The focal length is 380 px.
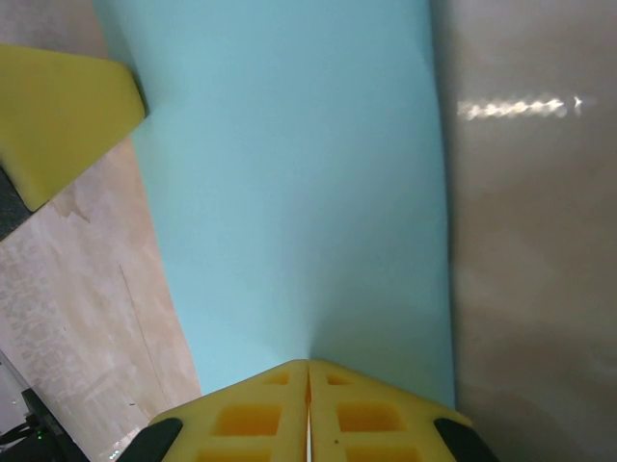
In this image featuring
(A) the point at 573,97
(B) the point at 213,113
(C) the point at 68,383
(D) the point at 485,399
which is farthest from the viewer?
(C) the point at 68,383

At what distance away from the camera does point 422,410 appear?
6.5cm

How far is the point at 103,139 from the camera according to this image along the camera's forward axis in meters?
0.087

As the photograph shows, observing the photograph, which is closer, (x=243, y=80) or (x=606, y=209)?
(x=606, y=209)

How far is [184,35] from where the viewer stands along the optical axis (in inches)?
3.32

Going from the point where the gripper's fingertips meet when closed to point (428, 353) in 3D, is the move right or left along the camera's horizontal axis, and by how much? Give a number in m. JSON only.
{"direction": "right", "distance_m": 0.022}

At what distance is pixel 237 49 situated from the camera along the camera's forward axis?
0.076 meters

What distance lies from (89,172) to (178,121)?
0.218 ft

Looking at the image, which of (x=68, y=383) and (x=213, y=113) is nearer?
(x=213, y=113)

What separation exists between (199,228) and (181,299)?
0.108ft

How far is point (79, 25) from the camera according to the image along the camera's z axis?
112 millimetres

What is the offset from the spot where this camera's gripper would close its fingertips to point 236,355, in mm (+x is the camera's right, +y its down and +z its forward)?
(-22, 1, 21)

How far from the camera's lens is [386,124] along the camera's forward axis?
0.062 metres

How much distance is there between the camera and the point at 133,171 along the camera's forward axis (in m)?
0.119

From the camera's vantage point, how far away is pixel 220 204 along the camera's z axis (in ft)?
0.315

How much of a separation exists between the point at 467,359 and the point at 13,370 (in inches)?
23.79

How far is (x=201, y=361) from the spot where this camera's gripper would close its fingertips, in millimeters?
54

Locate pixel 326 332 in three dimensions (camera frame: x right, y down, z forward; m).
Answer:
(0.004, 0.022, 0.086)

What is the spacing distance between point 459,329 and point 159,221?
93 mm

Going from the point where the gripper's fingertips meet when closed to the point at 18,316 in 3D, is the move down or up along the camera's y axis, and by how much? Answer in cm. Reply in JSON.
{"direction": "down", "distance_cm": 3.8}

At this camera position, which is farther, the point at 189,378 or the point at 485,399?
the point at 189,378

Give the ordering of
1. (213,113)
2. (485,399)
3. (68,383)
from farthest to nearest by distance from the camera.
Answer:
(68,383) > (213,113) > (485,399)

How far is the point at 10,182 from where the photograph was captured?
0.067 m

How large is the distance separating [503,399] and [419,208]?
3.6 cm

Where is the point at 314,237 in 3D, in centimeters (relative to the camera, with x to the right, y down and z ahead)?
(0.1, 0.0, 7.9)

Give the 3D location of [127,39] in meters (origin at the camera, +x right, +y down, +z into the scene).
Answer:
(-0.048, -0.051, 0.099)
